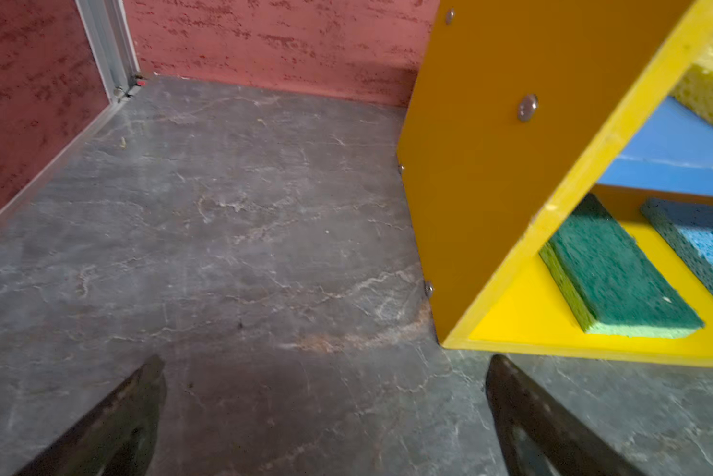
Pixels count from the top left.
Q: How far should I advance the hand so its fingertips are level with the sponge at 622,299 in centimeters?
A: The approach depth from the fingertips to the sponge at 622,299 is about 9.5 centimetres.
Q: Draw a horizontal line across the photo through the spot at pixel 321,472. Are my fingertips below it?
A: Nope.
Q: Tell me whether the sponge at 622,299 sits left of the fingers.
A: Nope.
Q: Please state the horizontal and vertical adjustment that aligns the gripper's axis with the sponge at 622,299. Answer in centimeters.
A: To center the sponge at 622,299 on the tool axis, the gripper moves 19.5 centimetres right and 6.6 centimetres down.
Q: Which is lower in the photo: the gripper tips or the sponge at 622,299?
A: The gripper tips are lower in the photo.
